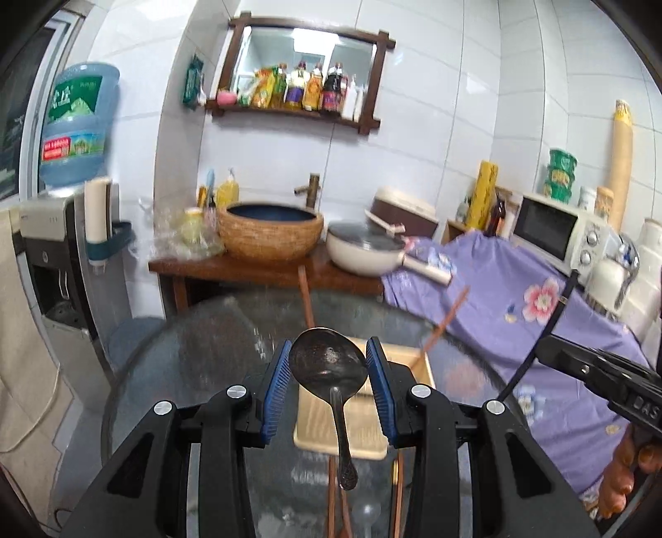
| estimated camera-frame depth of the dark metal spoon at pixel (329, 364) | 12 centimetres |
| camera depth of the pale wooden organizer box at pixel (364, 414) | 25 centimetres |
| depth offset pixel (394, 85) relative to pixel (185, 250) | 17 centimetres |
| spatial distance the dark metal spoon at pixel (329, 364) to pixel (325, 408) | 16 centimetres |
